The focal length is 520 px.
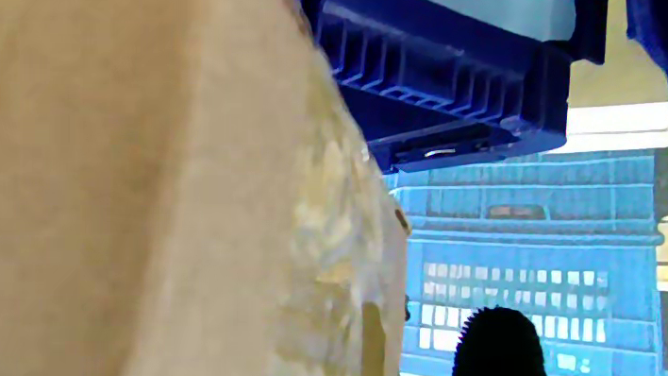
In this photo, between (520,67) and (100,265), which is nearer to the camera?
(100,265)

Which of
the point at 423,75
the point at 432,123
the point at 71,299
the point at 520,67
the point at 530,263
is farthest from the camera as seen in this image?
the point at 530,263

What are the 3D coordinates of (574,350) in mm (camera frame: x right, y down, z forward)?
(154, 109, 375)

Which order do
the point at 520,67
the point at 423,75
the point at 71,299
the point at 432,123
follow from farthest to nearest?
the point at 432,123 → the point at 520,67 → the point at 423,75 → the point at 71,299

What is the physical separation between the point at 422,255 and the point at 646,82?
19.1cm

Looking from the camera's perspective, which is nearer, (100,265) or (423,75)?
(100,265)

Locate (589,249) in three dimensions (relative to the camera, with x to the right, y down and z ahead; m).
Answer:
(0.169, 0.045, 0.399)

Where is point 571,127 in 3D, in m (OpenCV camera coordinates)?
(0.167, -0.041, 0.435)

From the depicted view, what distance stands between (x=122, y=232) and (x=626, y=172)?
42.8 cm

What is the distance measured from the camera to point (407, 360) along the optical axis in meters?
0.40

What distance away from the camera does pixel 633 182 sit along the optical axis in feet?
1.34

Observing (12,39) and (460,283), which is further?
(460,283)

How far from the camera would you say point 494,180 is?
43.4cm

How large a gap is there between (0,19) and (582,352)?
1.301 ft

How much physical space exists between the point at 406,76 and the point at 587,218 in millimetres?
249

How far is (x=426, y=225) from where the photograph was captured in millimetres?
433

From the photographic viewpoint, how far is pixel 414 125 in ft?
1.10

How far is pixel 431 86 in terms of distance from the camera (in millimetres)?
224

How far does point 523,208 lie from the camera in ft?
1.38

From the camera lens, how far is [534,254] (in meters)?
0.41

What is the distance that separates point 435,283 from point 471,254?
0.110ft

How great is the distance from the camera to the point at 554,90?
10.13 inches
